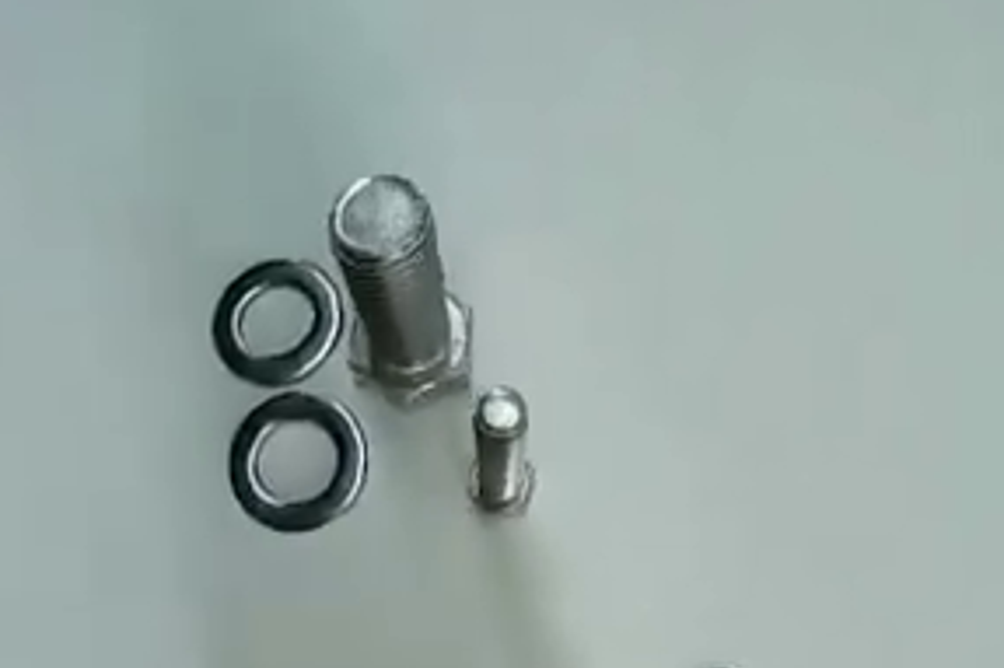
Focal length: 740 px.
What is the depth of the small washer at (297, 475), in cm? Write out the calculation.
Actual span ≈ 3.5 cm
Endpoints: (297, 393), (297, 529)
Span in the image = 529 - 393 = 136 px
Depth = focal length · actual span / span in the image = 740 · 3.5 / 136 = 19.0 cm
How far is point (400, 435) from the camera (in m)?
0.183
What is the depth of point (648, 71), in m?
0.216
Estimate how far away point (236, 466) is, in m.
0.181
